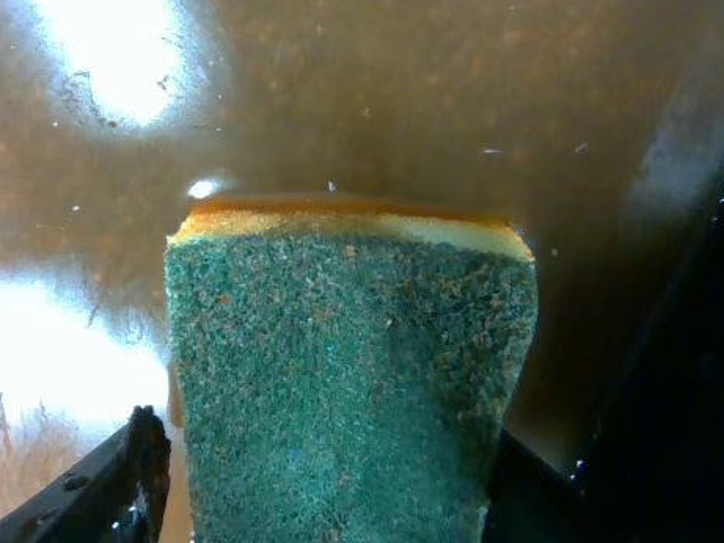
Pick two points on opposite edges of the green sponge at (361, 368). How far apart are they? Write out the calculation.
Actual size ~ 5.3 cm
Endpoints: (173, 368), (522, 368)
Apparent size = 522 - 173 = 349 px
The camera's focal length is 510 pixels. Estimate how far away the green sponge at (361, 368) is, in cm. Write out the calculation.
Depth = focal length * actual size / apparent size = 510 * 5.3 / 349 = 7.7 cm
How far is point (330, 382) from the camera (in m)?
0.078
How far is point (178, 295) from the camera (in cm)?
7.5
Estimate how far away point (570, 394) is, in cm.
10.9
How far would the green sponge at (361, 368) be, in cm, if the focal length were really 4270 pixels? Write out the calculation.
Depth = focal length * actual size / apparent size = 4270 * 5.3 / 349 = 64.8 cm
